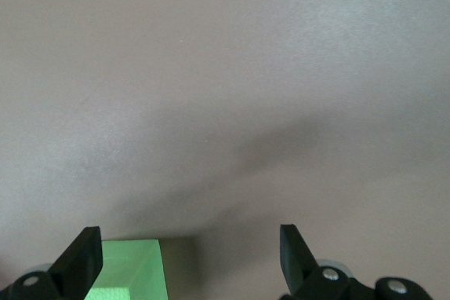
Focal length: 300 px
Q: Is the green block on the left or right of the gripper as seen in the photo?
a: left b: right
A: a
Q: Along the gripper's forward direction, how far do the fingertips have left to the green block?
a: 3.7 centimetres b: 2.4 centimetres c: 1.6 centimetres d: 1.1 centimetres
A: a
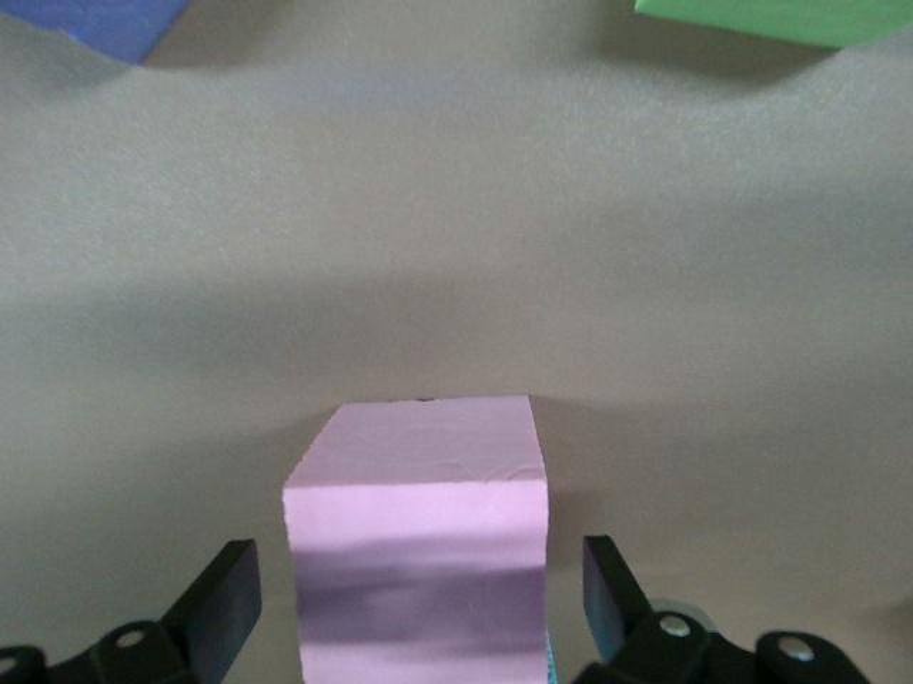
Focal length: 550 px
Q: Is the purple-blue block seen at (121, 29) on the left or right of the gripper as seen in the photo?
a: left b: right
A: a
